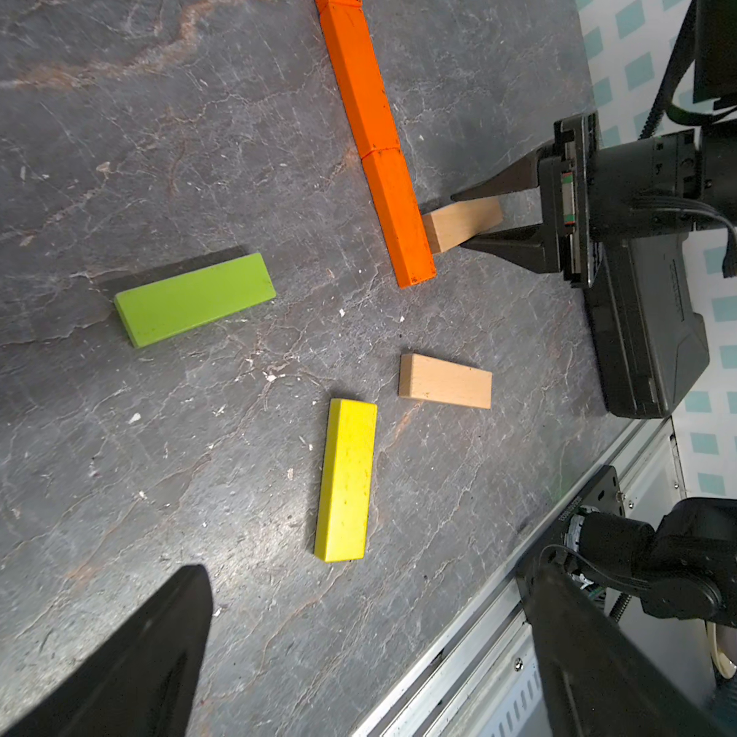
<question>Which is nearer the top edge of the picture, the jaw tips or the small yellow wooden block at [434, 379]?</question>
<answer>The small yellow wooden block at [434, 379].</answer>
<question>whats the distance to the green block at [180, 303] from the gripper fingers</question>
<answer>Roughly 15.8 cm.</answer>
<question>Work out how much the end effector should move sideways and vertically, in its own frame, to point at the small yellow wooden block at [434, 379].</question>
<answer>4.9 cm to the right, then 6.1 cm down.</answer>
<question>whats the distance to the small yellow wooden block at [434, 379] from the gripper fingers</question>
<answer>Roughly 21.5 cm.</answer>
